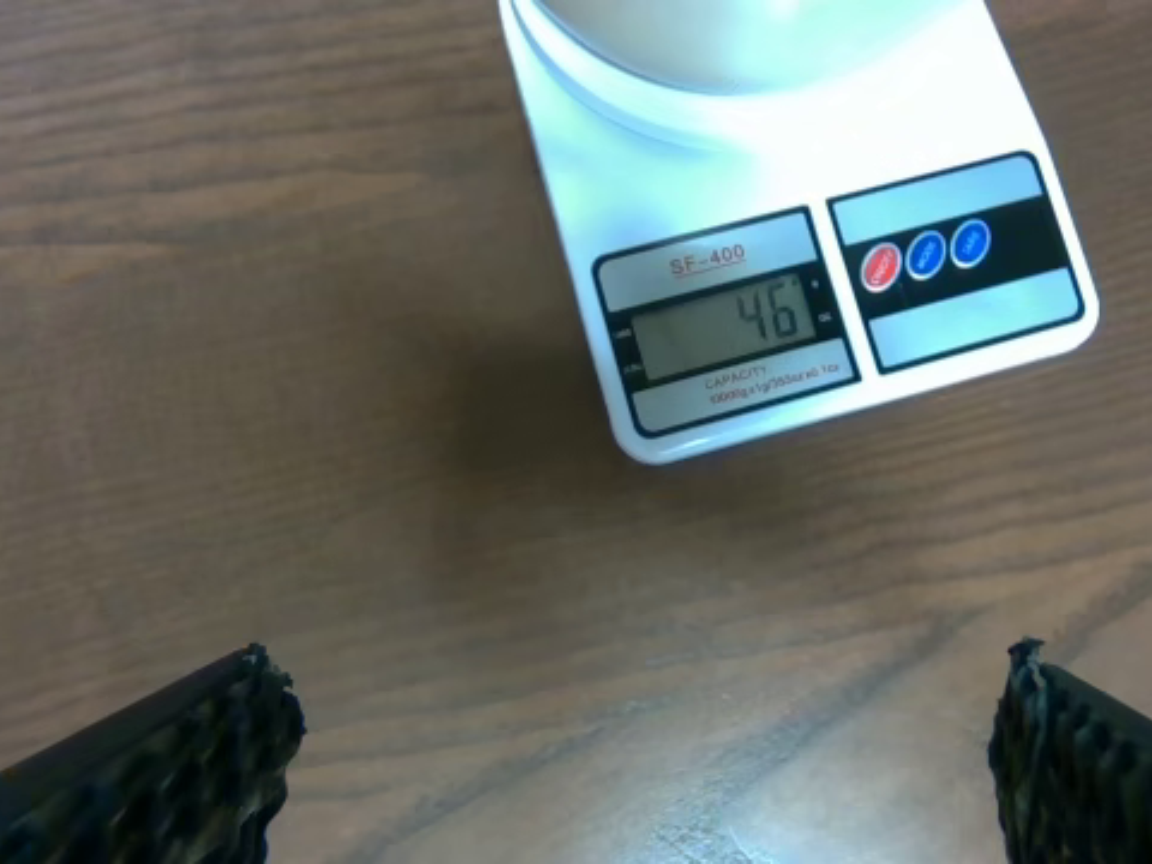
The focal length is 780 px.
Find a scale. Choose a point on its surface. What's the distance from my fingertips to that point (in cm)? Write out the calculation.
Where the fingertips would meet: at (643, 709), depth: about 9.5 cm
Scale: at (824, 253), depth: about 23.0 cm
Ahead = object depth - fingertip depth = 23.0 - 9.5 = 13.5 cm
Right of the fingertips: about 5.2 cm
Down from the fingertips: about -8.7 cm
Straight-line distance = sqrt(ahead^2 + right^2 + down^2) = sqrt(13.5^2 + 5.2^2 + (-8.7)^2) = 16.9 cm
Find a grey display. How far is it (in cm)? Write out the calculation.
Position in the image: (750, 320)
Edge pixels: (638, 350), (807, 303)
Apparent span = sqrt((807 - 638)^2 + (350 - 303)^2) = 175 px
True span: about 5.1 cm
Depth = focal length * true span / apparent span = 780 * 5.1 / 175 = 22.7 cm
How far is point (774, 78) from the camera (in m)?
0.207
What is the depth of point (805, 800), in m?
0.215
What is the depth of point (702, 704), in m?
0.220
